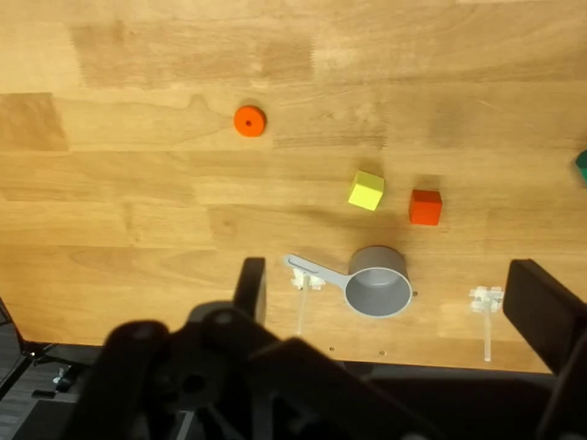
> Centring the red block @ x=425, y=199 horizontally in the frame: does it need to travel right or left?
left
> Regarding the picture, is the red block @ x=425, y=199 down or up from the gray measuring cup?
up
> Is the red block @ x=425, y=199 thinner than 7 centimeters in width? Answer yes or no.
yes
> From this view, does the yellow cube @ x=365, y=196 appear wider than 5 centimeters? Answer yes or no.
no
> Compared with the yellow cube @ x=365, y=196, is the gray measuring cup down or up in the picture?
down
